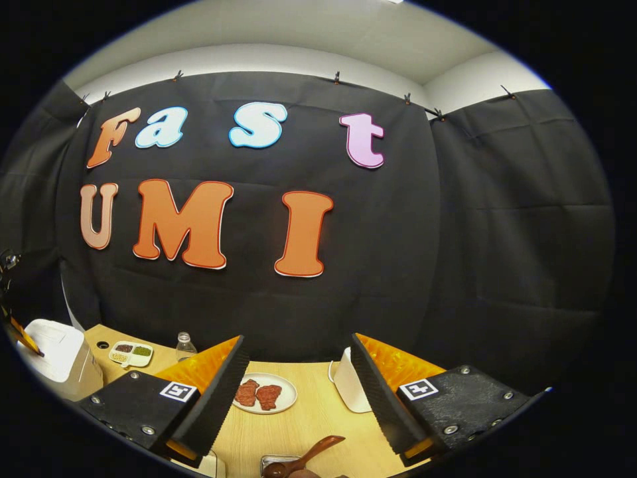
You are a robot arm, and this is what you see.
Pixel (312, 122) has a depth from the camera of 25 inches.
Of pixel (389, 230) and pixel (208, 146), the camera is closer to pixel (208, 146).
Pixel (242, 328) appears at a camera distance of 24 inches.
